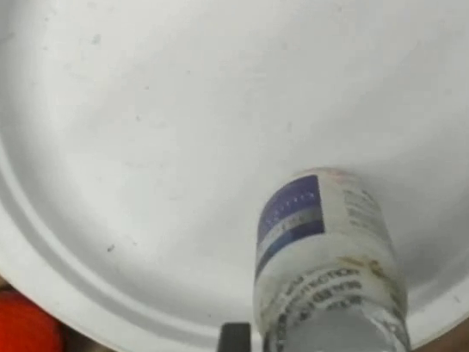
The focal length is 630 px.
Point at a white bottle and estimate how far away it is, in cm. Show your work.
Pixel: (328, 281)
Opposite edges: (255, 294), (404, 285)
Apparent span = sqrt((404 - 255)**2 + (294 - 285)**2) = 149 px
Physical span ~ 4.2 cm
Distance = focal length * physical span / apparent span = 630 * 4.2 / 149 = 17.8 cm
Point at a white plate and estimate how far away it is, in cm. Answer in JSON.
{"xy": [140, 81], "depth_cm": 21.2}
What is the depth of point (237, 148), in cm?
22.4
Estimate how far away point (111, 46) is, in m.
0.206
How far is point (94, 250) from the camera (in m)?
0.234
